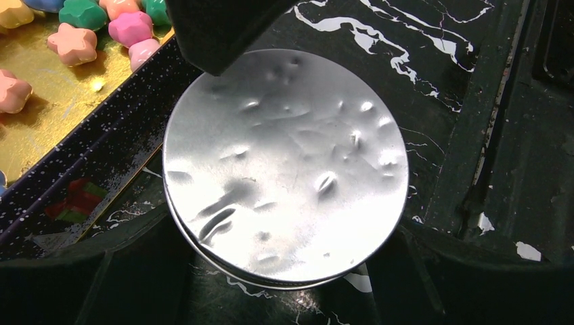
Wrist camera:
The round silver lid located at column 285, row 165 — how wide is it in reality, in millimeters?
78 millimeters
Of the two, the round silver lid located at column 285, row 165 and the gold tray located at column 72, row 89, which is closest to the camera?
the round silver lid
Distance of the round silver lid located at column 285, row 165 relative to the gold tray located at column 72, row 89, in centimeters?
14.5 centimeters
